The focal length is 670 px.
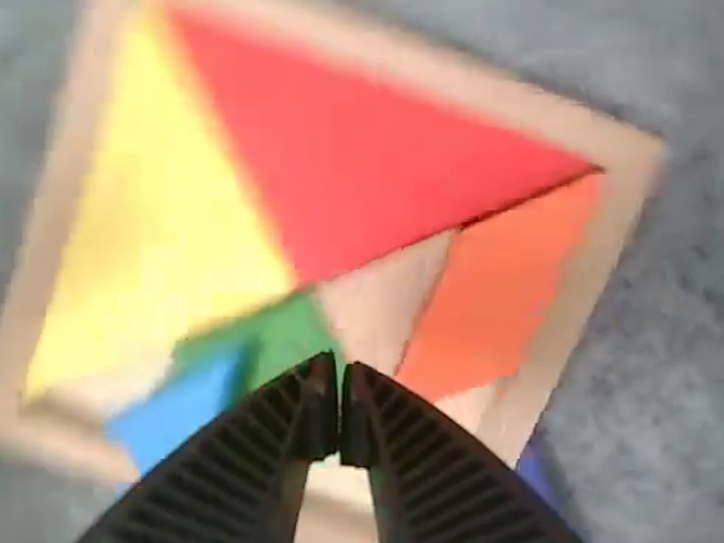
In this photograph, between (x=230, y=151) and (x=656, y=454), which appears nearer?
(x=230, y=151)

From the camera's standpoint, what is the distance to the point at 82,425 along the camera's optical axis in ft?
0.518

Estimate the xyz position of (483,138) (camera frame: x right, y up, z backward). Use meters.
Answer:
(0.025, 0.028, -0.139)

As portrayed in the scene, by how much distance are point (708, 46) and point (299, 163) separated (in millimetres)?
90

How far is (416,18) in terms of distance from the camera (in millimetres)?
142

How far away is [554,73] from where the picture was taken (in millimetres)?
144

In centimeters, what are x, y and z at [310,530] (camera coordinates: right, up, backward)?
(-1.2, -6.1, -16.0)

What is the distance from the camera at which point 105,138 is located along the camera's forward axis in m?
0.143

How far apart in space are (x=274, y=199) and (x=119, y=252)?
0.120ft

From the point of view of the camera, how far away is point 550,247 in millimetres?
145

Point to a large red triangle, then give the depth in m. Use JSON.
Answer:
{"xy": [364, 166], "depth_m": 0.142}

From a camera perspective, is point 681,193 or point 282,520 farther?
point 681,193

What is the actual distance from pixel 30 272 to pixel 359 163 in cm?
7.6

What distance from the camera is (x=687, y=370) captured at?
0.160 metres

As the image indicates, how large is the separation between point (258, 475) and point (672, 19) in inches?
4.86

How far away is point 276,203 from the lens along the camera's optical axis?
0.145m

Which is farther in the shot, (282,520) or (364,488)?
(364,488)

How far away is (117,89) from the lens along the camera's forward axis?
0.141m
